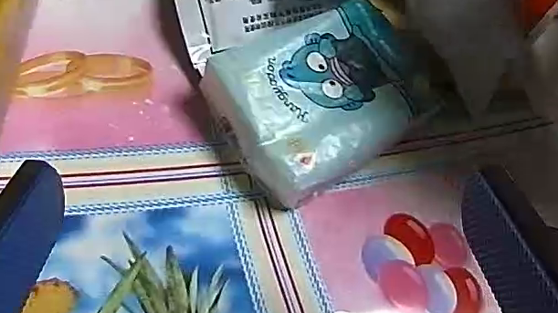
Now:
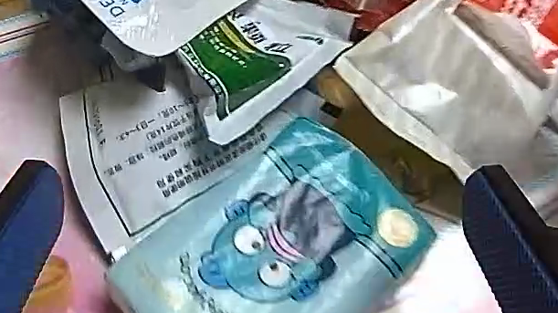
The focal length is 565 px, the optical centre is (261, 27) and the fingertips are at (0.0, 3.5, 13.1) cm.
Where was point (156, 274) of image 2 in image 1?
[247, 67]
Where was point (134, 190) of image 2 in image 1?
[224, 19]
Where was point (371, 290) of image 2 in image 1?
[395, 121]
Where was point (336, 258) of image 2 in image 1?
[376, 90]
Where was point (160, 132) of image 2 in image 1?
out of view
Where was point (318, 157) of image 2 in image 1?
[370, 25]
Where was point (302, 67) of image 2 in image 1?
out of view
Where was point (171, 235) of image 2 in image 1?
[260, 47]
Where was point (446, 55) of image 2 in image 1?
out of view
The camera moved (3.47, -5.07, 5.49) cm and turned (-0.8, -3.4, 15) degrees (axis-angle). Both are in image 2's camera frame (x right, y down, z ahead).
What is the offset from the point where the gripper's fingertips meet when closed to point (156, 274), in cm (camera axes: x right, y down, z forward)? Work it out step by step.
Same point in image 1: (247, 67)
Lens distortion: too large to triangulate
Estimated depth: about 12.8 cm
Right of the camera: about -2.6 cm
Down from the camera: about 6.1 cm
Offset = (right, down, depth) - fingertips = (-2.6, 6.1, 12.8) - (0.0, 3.5, 13.1) = (-2.6, 2.6, -0.3) cm
Between the fingers? no
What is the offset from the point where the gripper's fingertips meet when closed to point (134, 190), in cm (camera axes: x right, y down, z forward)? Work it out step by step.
Same point in image 1: (224, 19)
Lens distortion: small
With the camera's turn undone = (224, 19) rotated by (0.8, 3.4, -15) degrees = (255, 17)
Shift in y = 17 - 190 = -173 px
Pixels from centre = 17 - 27 = -10 px
Depth = (focal length * move down - pixels from centre * move ahead) / shift = (565 * (-5.07) - (-10) * 5.49) / (-173) = (-2864.55 - (-54.9)) / (-173) = -2809.65 / (-173) = 16.2 cm
Right of the camera: about -3.8 cm
Down from the camera: about 4.9 cm
Offset = (right, down, depth) - fingertips = (-3.8, 4.9, 16.2) - (0.0, 3.5, 13.1) = (-3.8, 1.4, 3.1) cm
Between the fingers? no
